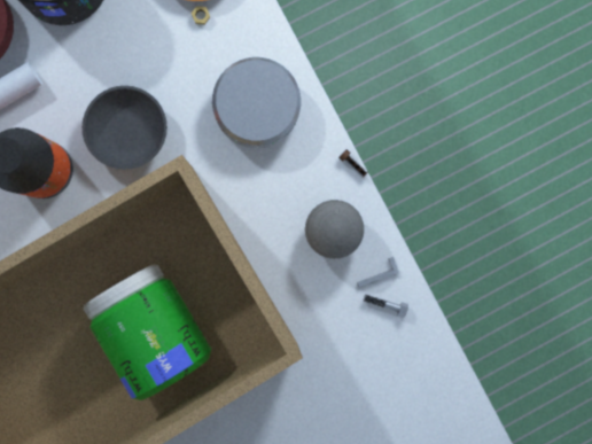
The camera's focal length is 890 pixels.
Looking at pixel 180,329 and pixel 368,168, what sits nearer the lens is pixel 180,329.
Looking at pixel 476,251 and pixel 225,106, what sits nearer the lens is pixel 225,106.
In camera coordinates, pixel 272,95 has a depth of 841mm.
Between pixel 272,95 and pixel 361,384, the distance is 294mm.
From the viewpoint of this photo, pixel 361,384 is 872mm away.
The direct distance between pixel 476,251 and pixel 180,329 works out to 977mm.
